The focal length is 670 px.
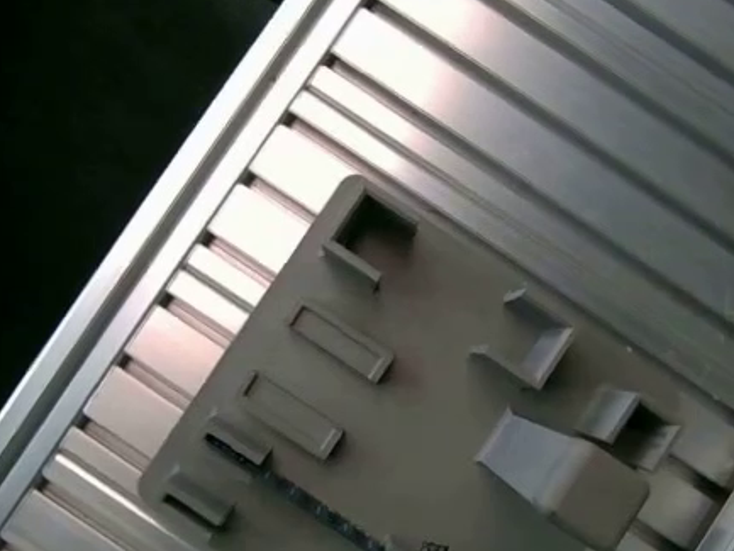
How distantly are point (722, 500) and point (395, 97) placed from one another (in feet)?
0.94

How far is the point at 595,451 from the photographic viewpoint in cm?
21.7

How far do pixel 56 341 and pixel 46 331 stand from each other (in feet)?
2.89

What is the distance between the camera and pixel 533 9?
38.6cm

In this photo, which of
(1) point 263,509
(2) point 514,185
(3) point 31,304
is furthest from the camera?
(3) point 31,304

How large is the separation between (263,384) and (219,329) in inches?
1.67

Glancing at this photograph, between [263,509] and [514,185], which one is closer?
[263,509]

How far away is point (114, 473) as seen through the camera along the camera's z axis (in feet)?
1.16

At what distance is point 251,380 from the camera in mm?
342

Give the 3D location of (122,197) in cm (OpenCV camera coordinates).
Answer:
(-42.4, -13.4, 117.5)

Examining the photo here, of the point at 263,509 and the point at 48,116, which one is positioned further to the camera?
the point at 48,116

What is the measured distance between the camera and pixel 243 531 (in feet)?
1.13

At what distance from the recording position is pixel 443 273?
362mm

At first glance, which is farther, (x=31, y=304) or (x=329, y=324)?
(x=31, y=304)

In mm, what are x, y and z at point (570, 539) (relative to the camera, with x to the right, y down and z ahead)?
(109, 142, 350)

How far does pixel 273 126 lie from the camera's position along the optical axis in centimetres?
37.7

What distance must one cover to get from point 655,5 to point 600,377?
0.21m

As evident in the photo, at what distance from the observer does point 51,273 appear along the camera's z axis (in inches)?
45.72

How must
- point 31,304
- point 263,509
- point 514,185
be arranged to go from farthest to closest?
1. point 31,304
2. point 514,185
3. point 263,509

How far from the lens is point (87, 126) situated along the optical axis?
1.19 meters

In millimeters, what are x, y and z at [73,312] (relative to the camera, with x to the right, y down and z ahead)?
(-159, 20, 362)

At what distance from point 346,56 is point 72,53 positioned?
39.70 inches

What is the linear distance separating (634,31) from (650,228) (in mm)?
111
